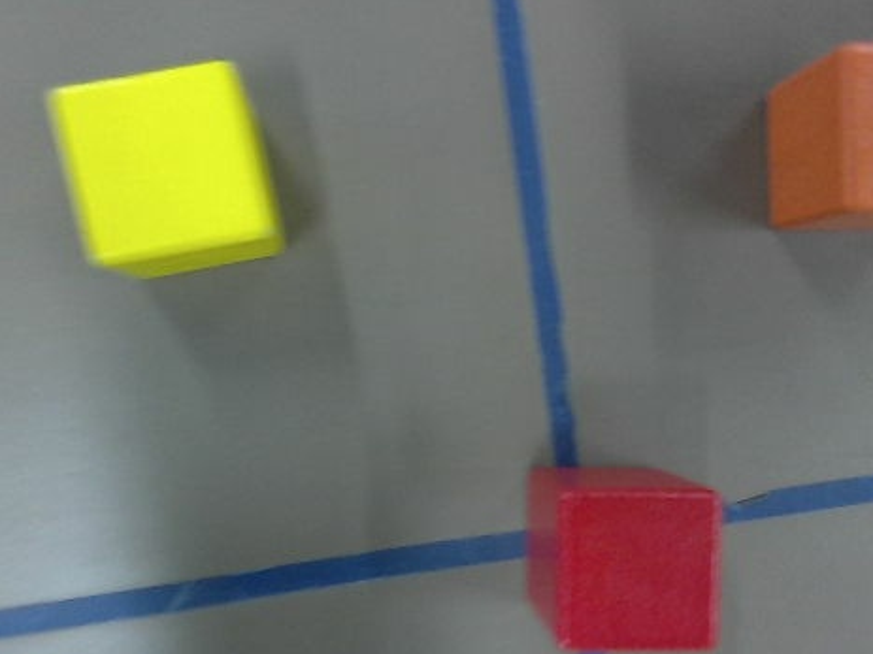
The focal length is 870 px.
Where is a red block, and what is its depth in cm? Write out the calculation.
Pixel: (623, 539)
Edges: (528, 559), (719, 559)
Size in pixels = 719 - 528 = 191 px
Real size: about 6.6 cm
Depth = focal length * real size / size in pixels = 870 * 6.6 / 191 = 30.1 cm
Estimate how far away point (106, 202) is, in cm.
26.7
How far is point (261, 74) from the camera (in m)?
0.32
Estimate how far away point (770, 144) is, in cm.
33.5
